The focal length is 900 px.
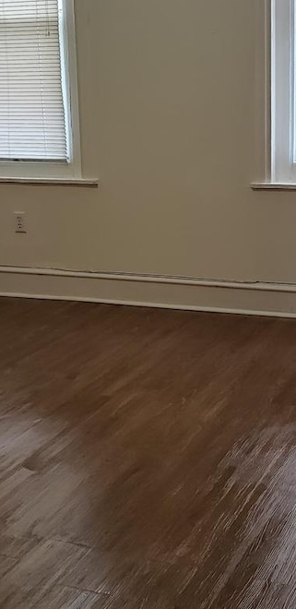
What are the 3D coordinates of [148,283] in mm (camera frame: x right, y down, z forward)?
(5, -119, 5020)

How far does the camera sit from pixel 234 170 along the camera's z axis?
4.67 meters

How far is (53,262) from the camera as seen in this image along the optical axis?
5266 mm

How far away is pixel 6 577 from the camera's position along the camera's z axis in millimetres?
2474

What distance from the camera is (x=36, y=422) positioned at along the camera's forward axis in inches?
138

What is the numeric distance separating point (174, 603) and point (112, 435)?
1.08 metres

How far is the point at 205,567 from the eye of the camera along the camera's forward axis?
2481mm

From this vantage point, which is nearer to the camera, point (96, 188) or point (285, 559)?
point (285, 559)

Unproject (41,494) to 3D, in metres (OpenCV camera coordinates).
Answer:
(-0.34, 0.60, 2.93)

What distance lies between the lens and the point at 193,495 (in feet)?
9.42

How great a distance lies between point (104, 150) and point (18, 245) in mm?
828

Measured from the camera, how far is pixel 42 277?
530 centimetres

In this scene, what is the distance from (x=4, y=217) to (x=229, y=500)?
9.68 ft

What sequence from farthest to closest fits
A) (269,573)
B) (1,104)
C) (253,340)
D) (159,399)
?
(1,104) > (253,340) > (159,399) > (269,573)

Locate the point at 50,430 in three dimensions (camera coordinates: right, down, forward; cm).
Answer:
(-37, 47, 343)

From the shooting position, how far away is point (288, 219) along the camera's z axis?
4.62 m

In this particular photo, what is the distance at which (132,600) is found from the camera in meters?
2.35

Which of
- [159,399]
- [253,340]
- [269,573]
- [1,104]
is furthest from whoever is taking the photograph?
[1,104]

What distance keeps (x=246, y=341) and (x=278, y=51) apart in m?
1.49

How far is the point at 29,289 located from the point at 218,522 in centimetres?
289

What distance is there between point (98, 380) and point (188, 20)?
77.6 inches

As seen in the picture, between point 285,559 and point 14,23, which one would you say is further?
point 14,23

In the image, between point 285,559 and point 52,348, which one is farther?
point 52,348
